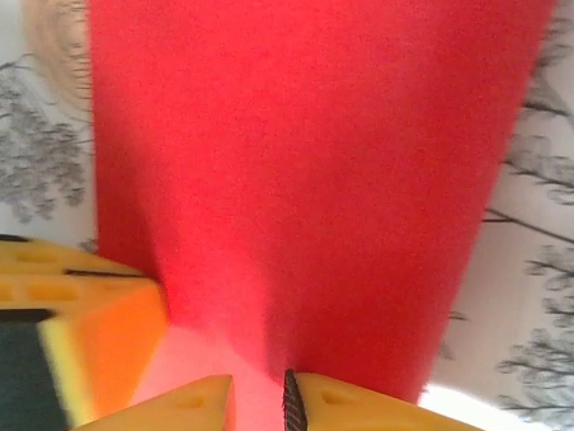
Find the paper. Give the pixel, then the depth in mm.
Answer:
(318,92), 84 mm

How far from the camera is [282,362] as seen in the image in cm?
10.6

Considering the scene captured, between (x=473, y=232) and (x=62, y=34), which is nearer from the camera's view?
(x=473, y=232)

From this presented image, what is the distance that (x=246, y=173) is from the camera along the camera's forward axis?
0.096 m

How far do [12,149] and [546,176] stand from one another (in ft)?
0.430

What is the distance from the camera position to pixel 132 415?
7.2cm

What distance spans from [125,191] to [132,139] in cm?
1.4

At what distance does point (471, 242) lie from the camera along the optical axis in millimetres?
83

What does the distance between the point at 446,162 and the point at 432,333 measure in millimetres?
33

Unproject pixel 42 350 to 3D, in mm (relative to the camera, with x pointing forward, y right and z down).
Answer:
(86, -44, 24)

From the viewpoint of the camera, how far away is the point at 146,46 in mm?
98

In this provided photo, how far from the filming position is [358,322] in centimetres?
9.5

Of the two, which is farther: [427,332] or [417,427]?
[427,332]

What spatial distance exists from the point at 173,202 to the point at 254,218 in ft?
0.071

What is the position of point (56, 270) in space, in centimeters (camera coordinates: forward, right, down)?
(11.2, -5.3, 1.3)

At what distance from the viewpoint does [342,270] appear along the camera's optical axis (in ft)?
0.305

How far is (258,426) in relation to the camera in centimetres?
11.6

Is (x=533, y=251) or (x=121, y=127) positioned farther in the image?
(x=121, y=127)
